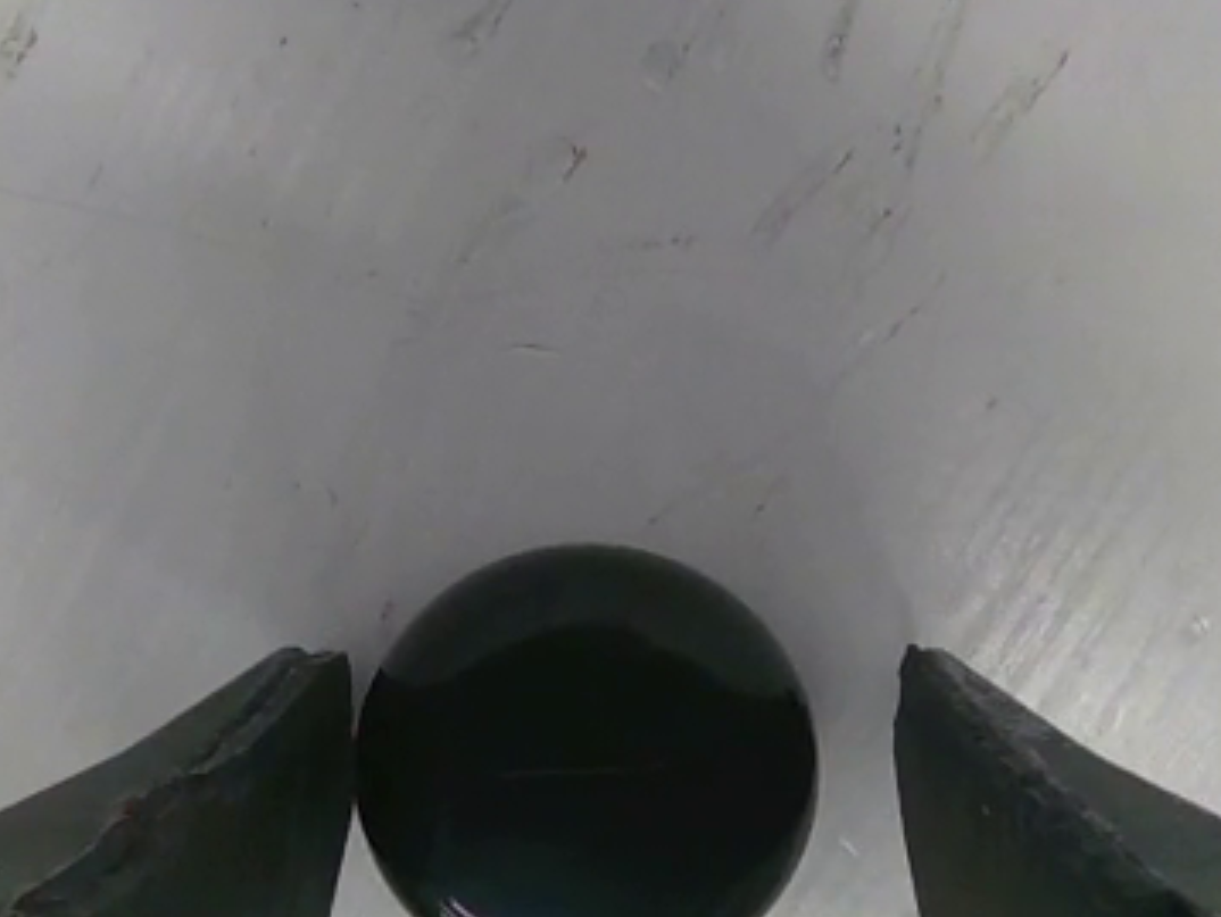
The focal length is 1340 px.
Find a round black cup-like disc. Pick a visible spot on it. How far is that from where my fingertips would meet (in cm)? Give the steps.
Where the fingertips would meet: pixel (619, 676), depth ≈ 14.9 cm
Round black cup-like disc: pixel (584, 731), depth ≈ 13.4 cm
Forward = object depth - fingertip depth = 13.4 - 14.9 = -1.5 cm
Right of the fingertips ≈ -0.3 cm
Down from the fingertips ≈ 0.4 cm
Distance = sqrt(forward^2 + right^2 + down^2) = sqrt((-1.5)^2 + (-0.3)^2 + 0.4^2) = 1.6 cm
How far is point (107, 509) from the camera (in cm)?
14.9
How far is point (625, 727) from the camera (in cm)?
13.4
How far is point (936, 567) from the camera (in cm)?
15.1
